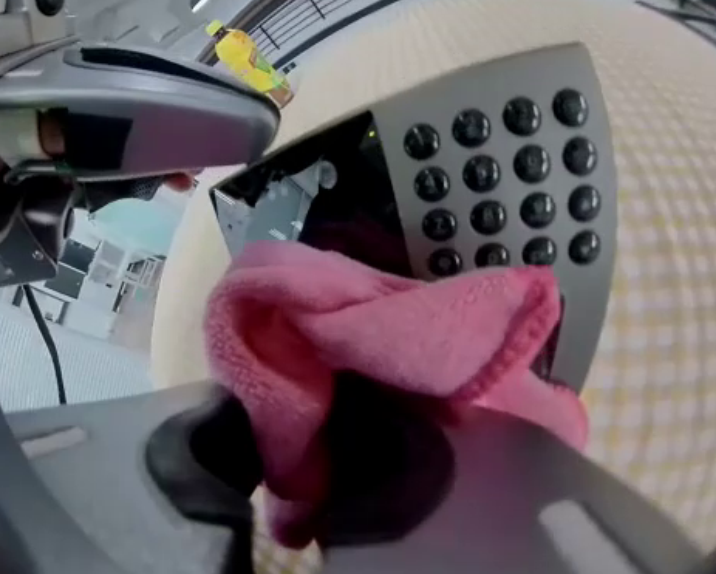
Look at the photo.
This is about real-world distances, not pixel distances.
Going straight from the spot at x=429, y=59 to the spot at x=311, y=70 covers 37.7 cm.
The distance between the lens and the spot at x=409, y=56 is 24.6 cm.
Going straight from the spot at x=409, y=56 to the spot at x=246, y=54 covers 31.6 cm.
